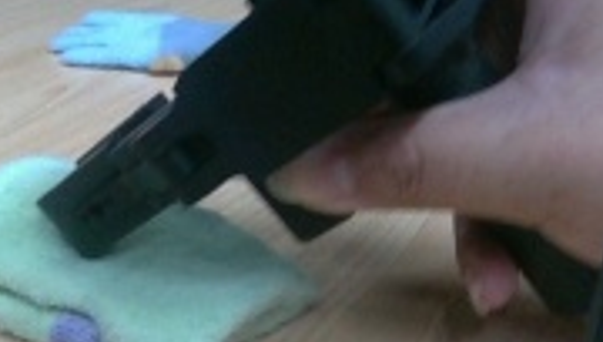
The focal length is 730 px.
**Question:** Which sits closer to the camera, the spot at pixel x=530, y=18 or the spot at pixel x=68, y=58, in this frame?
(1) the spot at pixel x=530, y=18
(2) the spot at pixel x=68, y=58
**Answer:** 1

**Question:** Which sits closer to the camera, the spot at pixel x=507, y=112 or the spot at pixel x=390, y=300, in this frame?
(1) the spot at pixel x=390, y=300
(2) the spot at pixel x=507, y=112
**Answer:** 2

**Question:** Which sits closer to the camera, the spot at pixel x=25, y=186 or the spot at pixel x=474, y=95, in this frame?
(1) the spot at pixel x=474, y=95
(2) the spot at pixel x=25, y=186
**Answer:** 1

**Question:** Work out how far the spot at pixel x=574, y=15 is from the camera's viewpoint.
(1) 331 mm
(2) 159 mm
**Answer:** 2

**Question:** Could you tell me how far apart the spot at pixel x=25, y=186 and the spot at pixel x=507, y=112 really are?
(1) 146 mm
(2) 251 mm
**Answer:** 1

